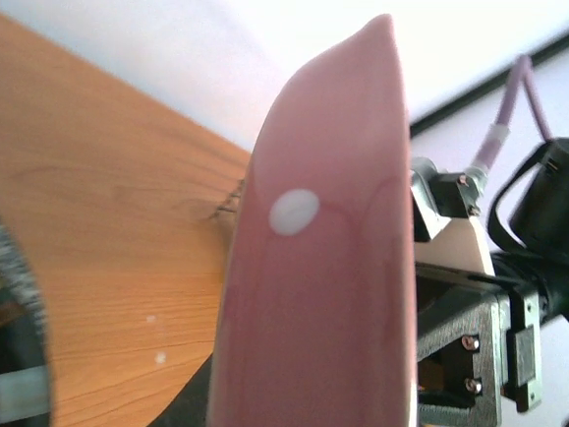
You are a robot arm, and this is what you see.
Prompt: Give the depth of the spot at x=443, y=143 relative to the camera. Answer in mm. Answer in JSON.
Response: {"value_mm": 997}

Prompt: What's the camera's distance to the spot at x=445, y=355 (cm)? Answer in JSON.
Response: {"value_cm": 19}

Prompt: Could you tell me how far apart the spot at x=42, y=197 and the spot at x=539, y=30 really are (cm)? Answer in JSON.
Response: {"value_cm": 98}

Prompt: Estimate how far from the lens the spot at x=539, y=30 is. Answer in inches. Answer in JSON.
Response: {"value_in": 33}

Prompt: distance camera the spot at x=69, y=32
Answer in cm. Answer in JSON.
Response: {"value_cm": 45}

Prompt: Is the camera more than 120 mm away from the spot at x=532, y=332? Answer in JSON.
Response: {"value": true}

